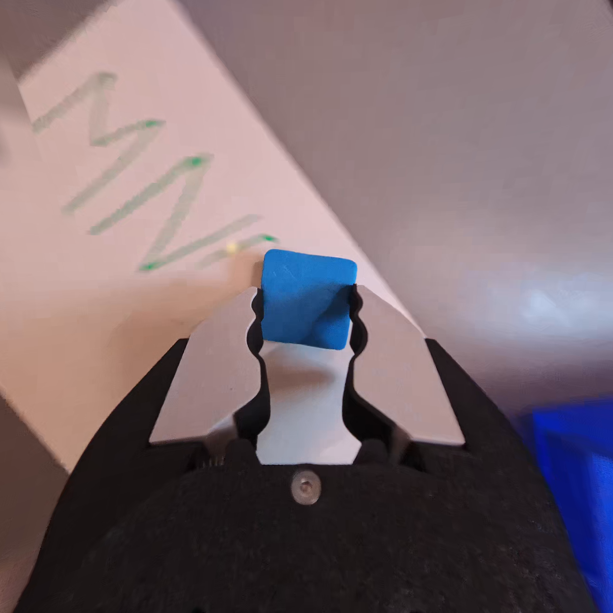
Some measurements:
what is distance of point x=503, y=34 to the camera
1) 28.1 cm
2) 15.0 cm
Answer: 2
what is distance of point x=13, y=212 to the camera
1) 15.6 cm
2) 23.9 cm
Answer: 1
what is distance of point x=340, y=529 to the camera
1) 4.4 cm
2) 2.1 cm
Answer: 1
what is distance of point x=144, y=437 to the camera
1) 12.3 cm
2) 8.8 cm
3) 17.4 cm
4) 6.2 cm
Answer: 4
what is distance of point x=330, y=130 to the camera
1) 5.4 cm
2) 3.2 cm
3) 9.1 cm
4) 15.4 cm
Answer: 4
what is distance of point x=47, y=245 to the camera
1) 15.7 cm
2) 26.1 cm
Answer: 1
